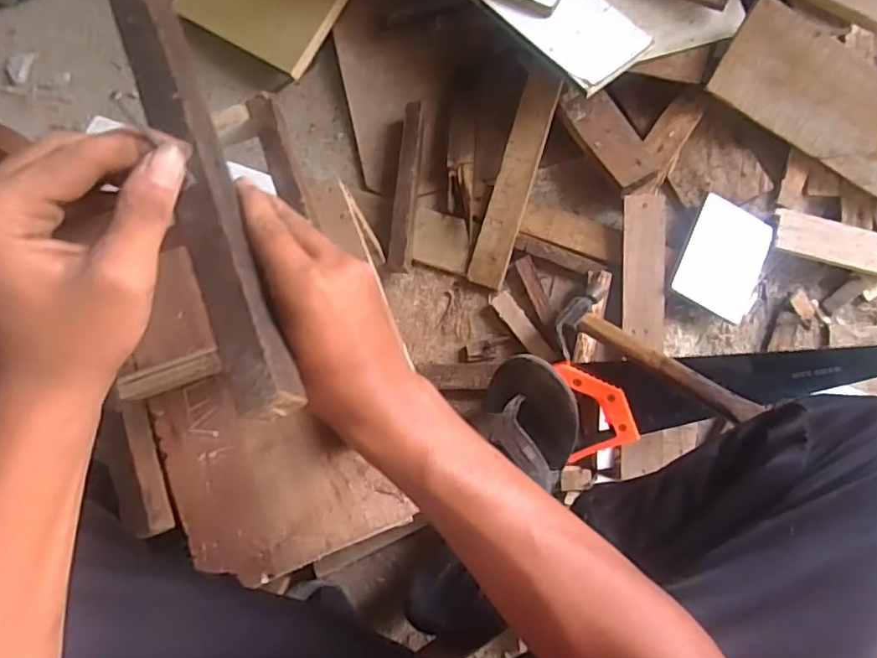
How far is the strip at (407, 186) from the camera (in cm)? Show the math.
Opposite edges: (415, 101), (396, 273)
Real span ~ 22.3 cm
Span in pixels = sqrt((415 - 396)**2 + (273 - 101)**2) = 173 px
Focal length ~ 600 px
Depth = focal length * real span / span in pixels = 600 * 22.3 / 173 = 77.3 cm
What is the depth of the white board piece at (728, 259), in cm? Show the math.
Opposite edges: (746, 210), (705, 309)
Real span ~ 13.5 cm
Span in pixels = sqrt((746 - 705)**2 + (309 - 210)**2) = 107 px
Depth = focal length * real span / span in pixels = 600 * 13.5 / 107 = 75.7 cm
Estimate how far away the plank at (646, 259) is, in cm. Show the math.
Opposite edges: (645, 189), (642, 341)
Real span ~ 18.7 cm
Span in pixels = sqrt((645 - 642)**2 + (341 - 189)**2) = 152 px
Depth = focal length * real span / span in pixels = 600 * 18.7 / 152 = 73.8 cm
